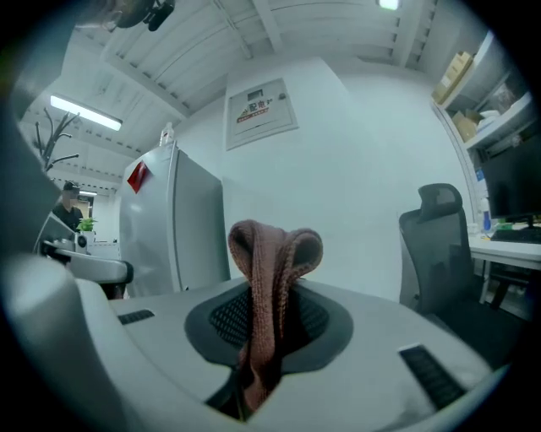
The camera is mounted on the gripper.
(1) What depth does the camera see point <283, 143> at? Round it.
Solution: Approximately 64 cm.
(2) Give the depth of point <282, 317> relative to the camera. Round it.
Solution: I'd estimate 8 cm.
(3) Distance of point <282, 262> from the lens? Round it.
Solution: Somewhere near 9 cm.
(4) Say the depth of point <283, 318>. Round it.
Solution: Roughly 8 cm from the viewpoint.
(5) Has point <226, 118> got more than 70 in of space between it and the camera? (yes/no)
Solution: No.
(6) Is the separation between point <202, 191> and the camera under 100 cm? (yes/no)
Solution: Yes.
